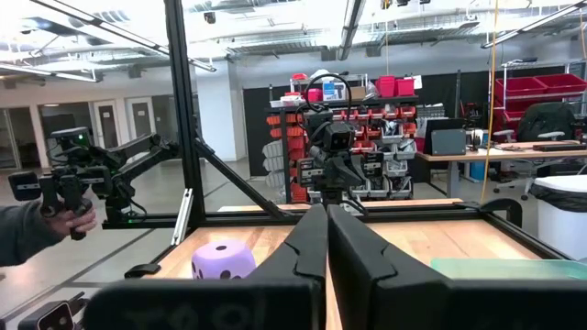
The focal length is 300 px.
less depth (the surface at (558,229) vs the surface at (85,266)):
the surface at (558,229)
farther of the surface at (512,36) and the surface at (275,217):
the surface at (512,36)
the surface at (35,83) depth estimate:
477 cm
the surface at (437,59) observed depth:
467 cm
